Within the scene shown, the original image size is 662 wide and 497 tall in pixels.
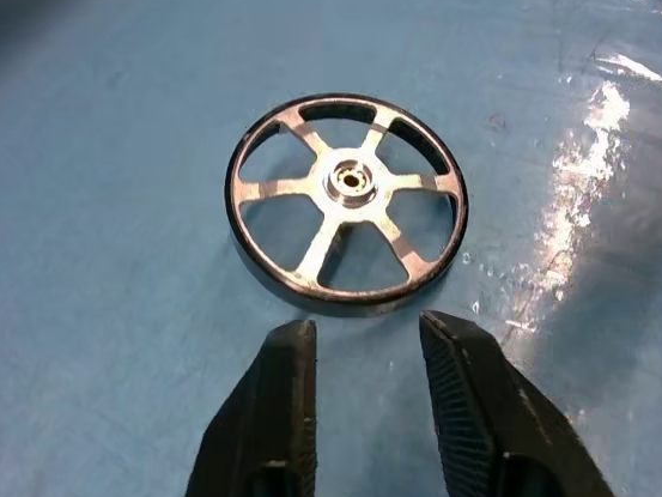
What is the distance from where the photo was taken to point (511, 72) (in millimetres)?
225

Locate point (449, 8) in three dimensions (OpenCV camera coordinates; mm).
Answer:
(63, -127, 251)

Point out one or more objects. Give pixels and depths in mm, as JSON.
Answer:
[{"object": "rotor", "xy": [345, 199], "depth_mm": 162}]

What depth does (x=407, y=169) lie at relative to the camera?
206 millimetres

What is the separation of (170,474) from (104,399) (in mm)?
41

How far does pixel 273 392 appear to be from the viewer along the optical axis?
72 millimetres

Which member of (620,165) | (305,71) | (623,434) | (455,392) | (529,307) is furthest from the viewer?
(305,71)

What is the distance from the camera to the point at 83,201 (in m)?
0.22

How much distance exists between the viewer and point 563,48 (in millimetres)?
227

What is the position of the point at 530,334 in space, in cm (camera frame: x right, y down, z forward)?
(6.6, 2.9, 15.5)

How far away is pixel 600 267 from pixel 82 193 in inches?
8.94

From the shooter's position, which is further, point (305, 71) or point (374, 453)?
point (305, 71)

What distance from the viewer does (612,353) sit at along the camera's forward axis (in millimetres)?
148

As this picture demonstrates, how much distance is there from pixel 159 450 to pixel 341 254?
0.10 meters

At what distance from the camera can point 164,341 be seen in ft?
0.59

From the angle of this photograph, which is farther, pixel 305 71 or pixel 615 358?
pixel 305 71

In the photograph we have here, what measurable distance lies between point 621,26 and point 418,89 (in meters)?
0.10

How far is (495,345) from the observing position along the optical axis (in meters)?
0.08
